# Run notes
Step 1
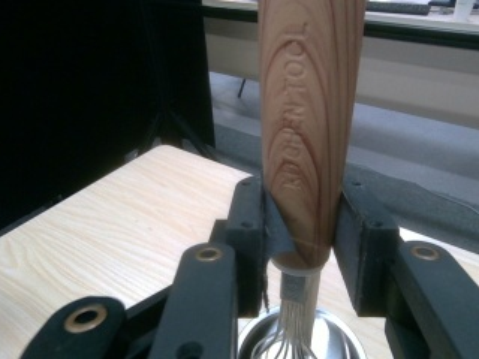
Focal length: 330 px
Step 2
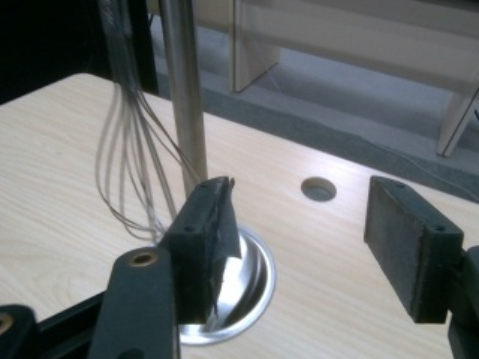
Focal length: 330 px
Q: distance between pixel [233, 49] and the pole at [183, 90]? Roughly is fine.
1.8 m
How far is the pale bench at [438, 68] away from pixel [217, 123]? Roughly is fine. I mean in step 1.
1.3 m
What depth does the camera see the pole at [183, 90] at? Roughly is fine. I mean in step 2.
0.2 m
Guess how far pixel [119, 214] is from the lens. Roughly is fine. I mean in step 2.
0.4 m
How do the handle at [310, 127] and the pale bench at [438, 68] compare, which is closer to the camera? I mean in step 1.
the handle
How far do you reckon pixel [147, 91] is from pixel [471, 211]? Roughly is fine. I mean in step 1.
1.7 m
